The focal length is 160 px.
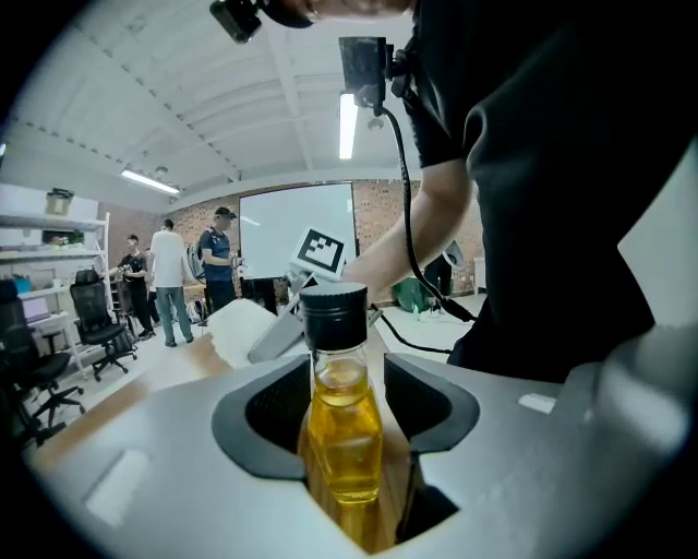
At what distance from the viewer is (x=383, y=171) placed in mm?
2927

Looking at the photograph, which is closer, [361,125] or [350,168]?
[361,125]

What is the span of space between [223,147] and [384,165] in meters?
2.942

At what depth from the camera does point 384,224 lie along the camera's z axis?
9.871ft

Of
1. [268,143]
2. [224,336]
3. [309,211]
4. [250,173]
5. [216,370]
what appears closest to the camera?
[224,336]

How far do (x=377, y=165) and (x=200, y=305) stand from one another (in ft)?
14.577

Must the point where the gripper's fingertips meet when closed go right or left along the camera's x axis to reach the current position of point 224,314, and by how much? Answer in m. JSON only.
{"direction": "left", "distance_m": 0.158}

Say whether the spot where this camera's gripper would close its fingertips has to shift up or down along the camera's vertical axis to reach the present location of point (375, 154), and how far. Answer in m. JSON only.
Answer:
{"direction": "up", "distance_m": 2.378}

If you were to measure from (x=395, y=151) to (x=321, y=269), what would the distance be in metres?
3.483

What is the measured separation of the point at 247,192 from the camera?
8.886ft

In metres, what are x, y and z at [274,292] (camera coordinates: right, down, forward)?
(-1.358, 0.293, 2.837)

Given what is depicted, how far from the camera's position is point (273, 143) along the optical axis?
208.5 cm

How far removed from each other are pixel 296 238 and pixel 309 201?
1.267 feet

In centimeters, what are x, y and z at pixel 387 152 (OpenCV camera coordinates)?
(73.2, -234.4, 265.1)

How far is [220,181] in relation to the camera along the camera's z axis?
2627mm

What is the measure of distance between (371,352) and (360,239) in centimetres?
271.6

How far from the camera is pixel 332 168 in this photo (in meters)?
2.850

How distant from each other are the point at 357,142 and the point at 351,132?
36.80 inches

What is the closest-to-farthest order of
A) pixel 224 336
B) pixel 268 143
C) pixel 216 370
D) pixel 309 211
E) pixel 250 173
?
pixel 224 336 < pixel 216 370 < pixel 309 211 < pixel 268 143 < pixel 250 173

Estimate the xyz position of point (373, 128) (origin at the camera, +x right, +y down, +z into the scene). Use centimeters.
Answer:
(29.6, -178.4, 158.5)

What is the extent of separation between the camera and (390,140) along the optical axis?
229.8 cm

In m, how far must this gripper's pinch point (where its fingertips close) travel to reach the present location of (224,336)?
0.161

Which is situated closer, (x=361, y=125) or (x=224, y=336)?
(x=224, y=336)

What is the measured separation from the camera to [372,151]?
260.4 cm

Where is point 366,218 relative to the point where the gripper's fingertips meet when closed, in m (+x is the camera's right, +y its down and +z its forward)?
(0.325, -1.115, 2.848)

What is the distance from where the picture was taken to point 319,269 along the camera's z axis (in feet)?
0.646

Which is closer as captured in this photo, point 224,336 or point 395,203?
point 224,336
